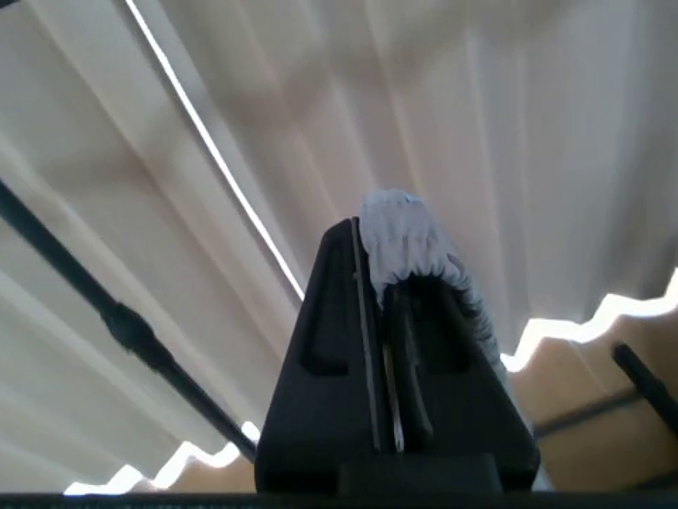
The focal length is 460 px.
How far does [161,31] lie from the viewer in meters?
0.53

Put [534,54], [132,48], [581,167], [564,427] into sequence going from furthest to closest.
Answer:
[564,427]
[581,167]
[534,54]
[132,48]

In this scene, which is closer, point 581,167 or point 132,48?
point 132,48

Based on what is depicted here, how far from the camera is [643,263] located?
104.4cm

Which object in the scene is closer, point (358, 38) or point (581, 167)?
point (358, 38)

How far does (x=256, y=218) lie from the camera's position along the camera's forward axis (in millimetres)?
732

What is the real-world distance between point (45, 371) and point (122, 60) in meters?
0.70

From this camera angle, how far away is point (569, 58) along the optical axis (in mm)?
678

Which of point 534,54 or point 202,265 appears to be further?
point 202,265

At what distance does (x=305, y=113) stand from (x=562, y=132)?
434 mm

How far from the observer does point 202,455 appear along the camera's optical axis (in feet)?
4.06

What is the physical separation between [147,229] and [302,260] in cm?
26.3

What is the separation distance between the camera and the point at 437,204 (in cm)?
82.6

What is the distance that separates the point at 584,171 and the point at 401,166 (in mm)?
342

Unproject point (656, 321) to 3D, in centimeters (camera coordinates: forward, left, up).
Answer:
(109.8, -75.9, -16.1)

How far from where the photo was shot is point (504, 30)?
632mm

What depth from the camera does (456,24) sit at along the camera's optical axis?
606mm

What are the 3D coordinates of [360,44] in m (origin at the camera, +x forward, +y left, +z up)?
(0.609, -0.028, 0.280)

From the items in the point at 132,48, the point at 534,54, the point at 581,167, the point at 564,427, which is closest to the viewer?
the point at 132,48

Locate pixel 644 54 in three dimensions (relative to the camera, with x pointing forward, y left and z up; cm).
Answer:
(69.4, -46.3, 30.4)

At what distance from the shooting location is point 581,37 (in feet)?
2.16

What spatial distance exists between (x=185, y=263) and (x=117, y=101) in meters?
0.30

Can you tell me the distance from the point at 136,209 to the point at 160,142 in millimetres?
131
